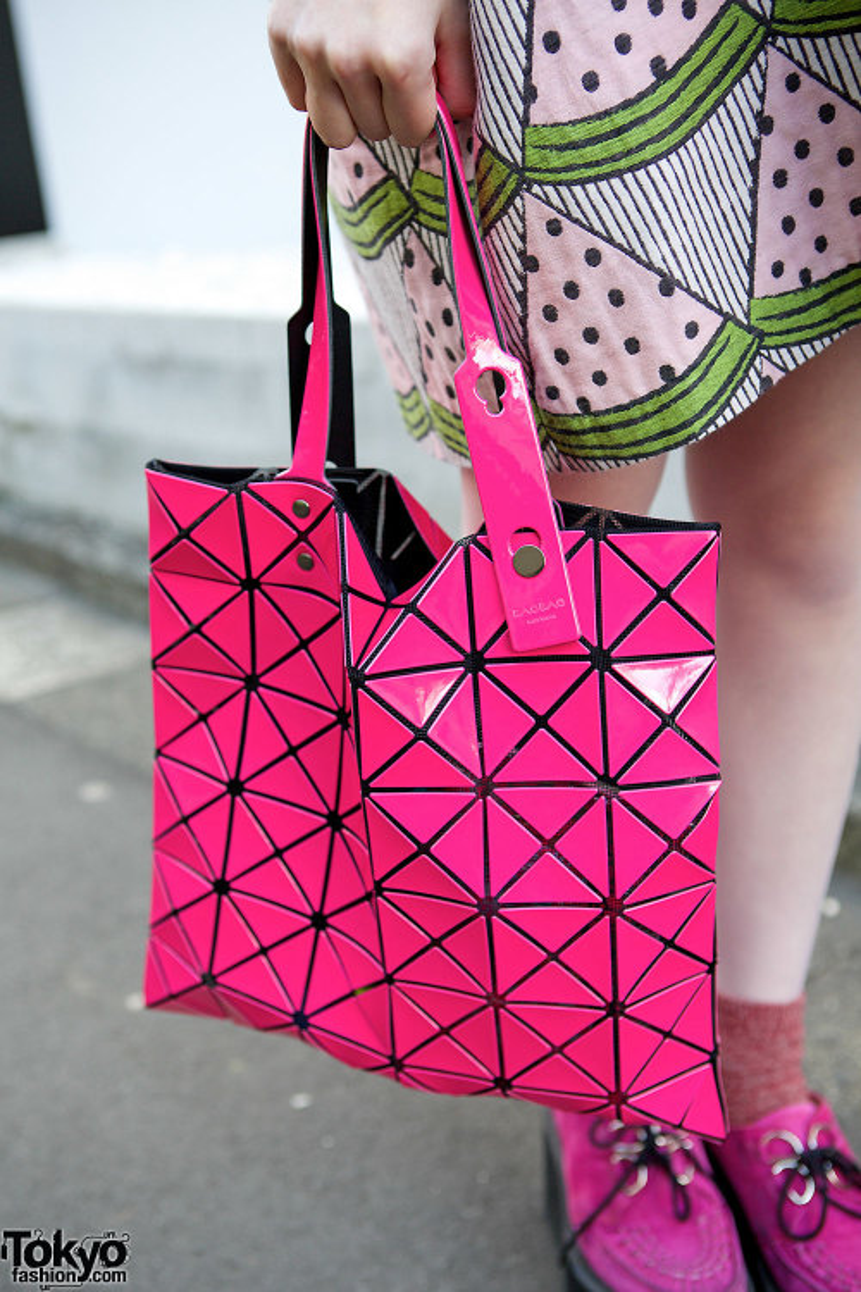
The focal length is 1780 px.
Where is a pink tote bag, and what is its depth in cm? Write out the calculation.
Location: (438, 751)
Edges: (309, 149), (550, 1105)
Size in pixels = sqrt((550 - 309)^2 + (1105 - 149)^2) = 986 px
Actual size ≈ 54.0 cm
Distance = focal length * actual size / size in pixels = 1780 * 54.0 / 986 = 97.5 cm
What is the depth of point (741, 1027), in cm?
118.5
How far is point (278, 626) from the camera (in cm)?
103.7
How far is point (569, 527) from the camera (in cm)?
93.7
